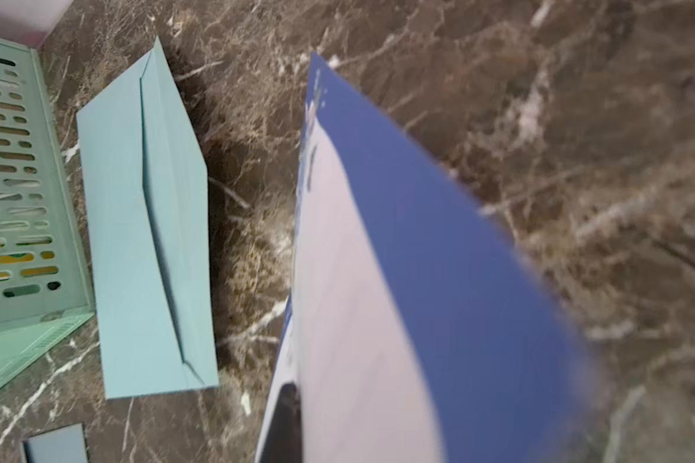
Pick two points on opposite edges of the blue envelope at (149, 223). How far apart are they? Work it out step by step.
Actual span ≈ 21.9 cm
Edges: (133, 65), (166, 391)
Apparent span = √((166 − 133)² + (391 − 65)²) = 328 px
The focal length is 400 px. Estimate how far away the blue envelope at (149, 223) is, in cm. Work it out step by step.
Distance = focal length × actual span / apparent span = 400 × 21.9 / 328 = 26.7 cm
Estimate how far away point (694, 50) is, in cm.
13.2
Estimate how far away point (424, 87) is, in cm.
18.1
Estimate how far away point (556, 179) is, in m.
0.152
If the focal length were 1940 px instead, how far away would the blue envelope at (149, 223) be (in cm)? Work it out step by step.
Distance = focal length × actual span / apparent span = 1940 × 21.9 / 328 = 129.5 cm
